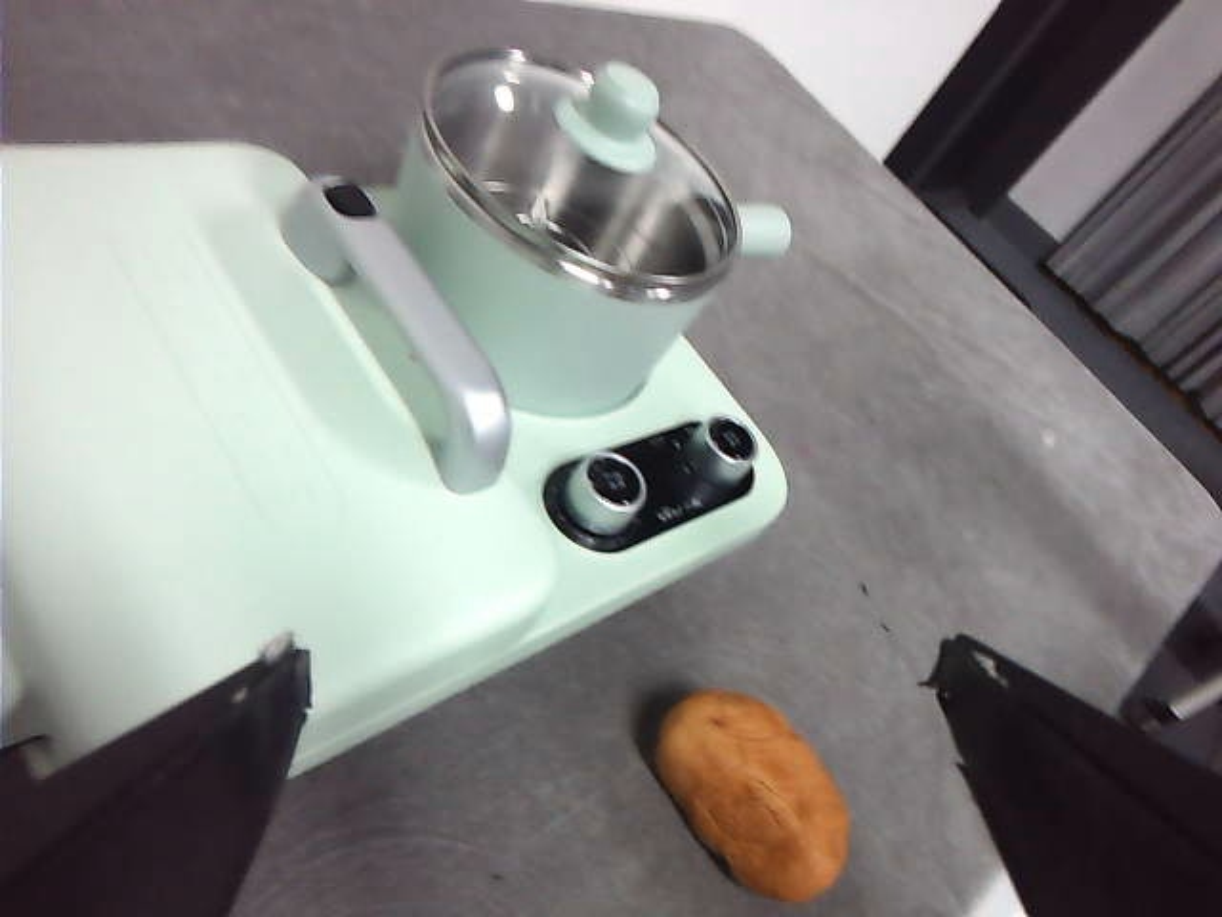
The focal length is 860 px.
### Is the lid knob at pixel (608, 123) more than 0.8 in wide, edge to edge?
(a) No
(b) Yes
(b) Yes

